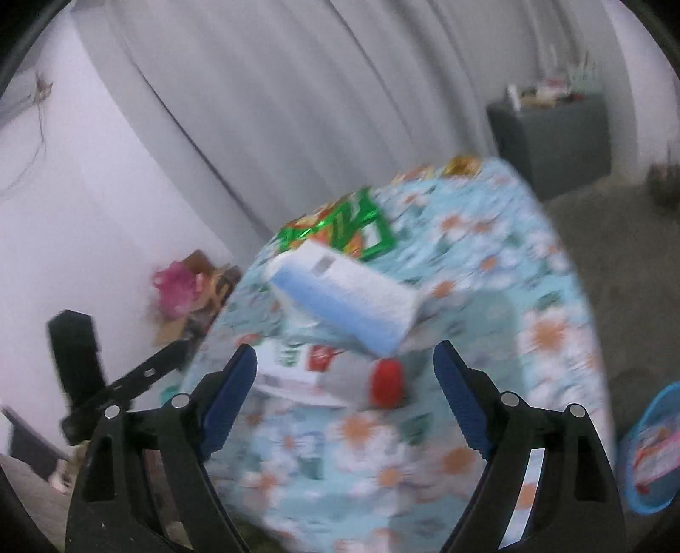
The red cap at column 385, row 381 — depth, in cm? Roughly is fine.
Around 20 centimetres.

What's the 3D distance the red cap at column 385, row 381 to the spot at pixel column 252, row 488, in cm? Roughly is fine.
Around 19 centimetres.

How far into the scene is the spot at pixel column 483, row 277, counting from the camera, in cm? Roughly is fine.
The camera is 24 centimetres from the spot at pixel column 483, row 277.

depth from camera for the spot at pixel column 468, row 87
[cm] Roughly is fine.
The camera is 76 centimetres from the spot at pixel column 468, row 87.

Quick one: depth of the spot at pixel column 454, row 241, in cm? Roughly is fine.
29 centimetres.

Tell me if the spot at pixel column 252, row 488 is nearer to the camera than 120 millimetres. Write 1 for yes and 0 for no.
0

